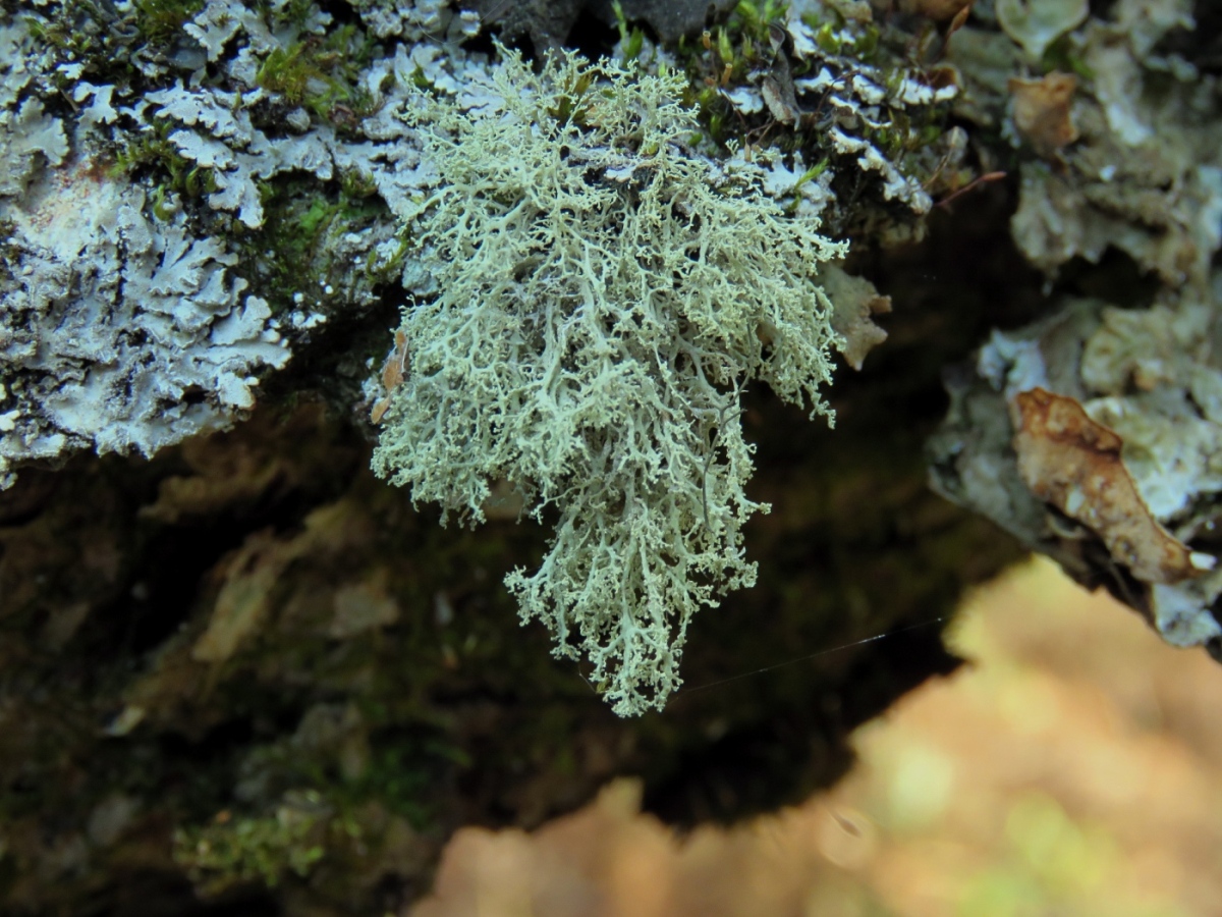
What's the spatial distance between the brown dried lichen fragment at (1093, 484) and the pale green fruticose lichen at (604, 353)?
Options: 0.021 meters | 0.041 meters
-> 0.041 meters
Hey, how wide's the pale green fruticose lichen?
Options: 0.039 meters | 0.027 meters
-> 0.027 meters
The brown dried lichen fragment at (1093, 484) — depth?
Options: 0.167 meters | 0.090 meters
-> 0.090 meters
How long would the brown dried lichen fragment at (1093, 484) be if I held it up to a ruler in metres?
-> 0.018 meters
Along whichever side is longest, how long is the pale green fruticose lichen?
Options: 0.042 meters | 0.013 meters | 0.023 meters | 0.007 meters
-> 0.042 meters
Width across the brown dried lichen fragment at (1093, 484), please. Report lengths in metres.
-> 0.007 meters
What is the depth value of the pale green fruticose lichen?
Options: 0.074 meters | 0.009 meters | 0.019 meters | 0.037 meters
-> 0.074 meters
